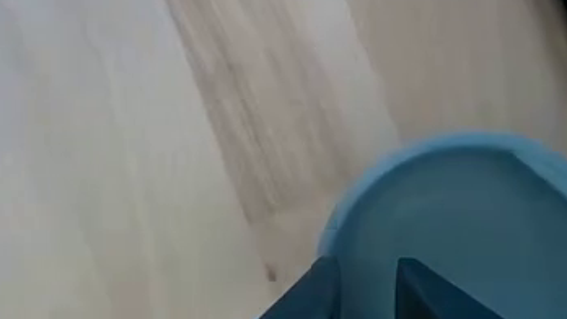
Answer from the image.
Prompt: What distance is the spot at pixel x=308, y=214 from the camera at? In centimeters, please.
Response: 14.5 cm

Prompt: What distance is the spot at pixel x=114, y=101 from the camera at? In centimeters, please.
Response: 15.7 cm

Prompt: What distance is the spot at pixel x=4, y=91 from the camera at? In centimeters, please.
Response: 16.4 cm

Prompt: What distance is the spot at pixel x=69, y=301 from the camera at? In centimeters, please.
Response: 16.0 cm

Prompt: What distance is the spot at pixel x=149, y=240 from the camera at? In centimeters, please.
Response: 15.5 cm

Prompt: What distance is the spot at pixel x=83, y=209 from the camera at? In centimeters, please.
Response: 15.9 cm

